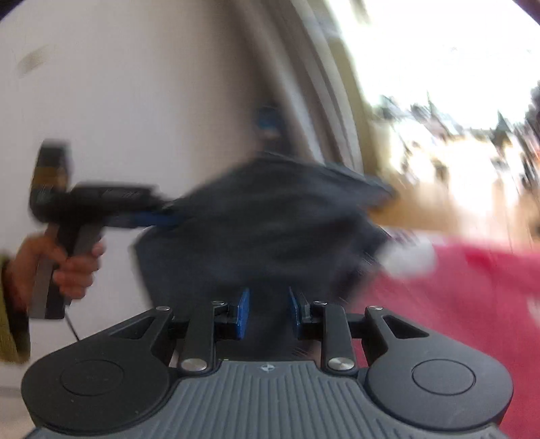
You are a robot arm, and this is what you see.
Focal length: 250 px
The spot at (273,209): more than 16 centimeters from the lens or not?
Yes.
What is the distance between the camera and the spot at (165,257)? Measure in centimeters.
25.6 centimeters.
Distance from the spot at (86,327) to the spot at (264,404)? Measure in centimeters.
113.0 centimeters.
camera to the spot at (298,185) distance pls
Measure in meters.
0.255 meters.
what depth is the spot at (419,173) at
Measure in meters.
1.556 meters.
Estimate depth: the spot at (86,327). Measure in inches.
31.2 inches.
